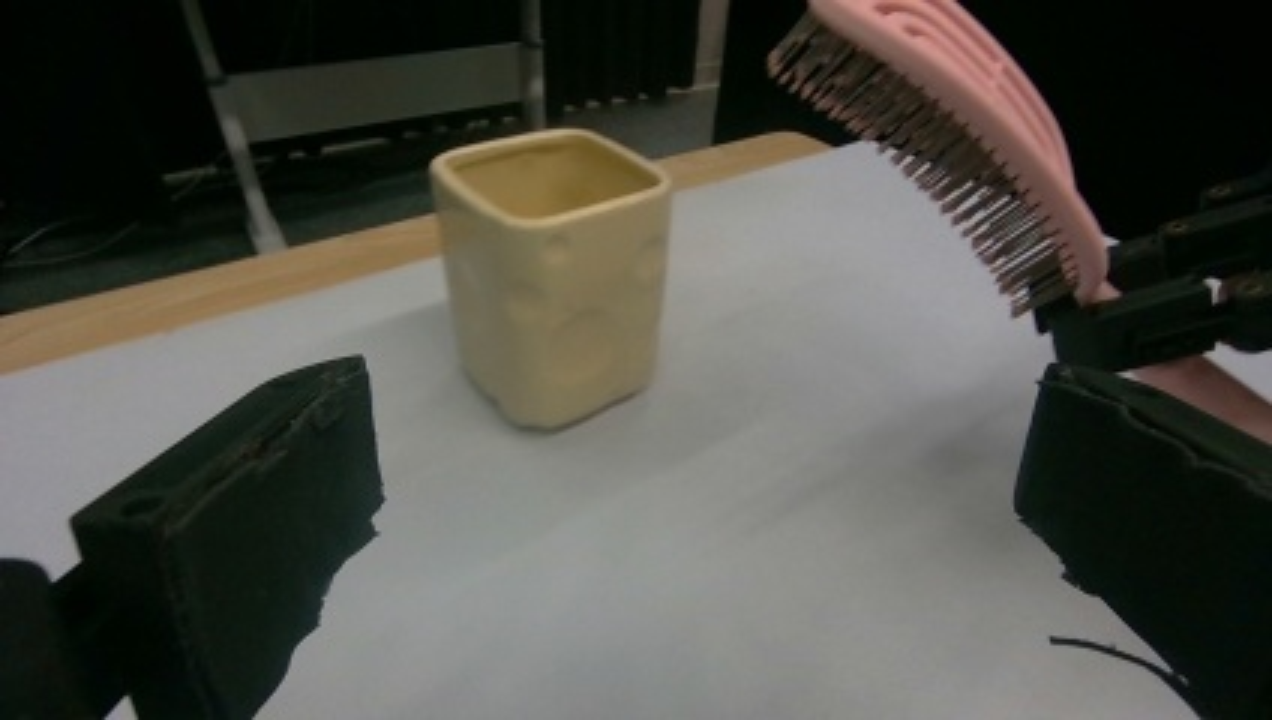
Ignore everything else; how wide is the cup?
10.0 cm.
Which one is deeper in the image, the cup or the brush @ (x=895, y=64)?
The cup.
